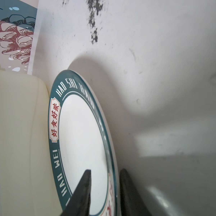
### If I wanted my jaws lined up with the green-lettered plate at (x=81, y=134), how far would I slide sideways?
1.0 inches left

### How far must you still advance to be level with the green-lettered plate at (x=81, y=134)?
2.0 inches

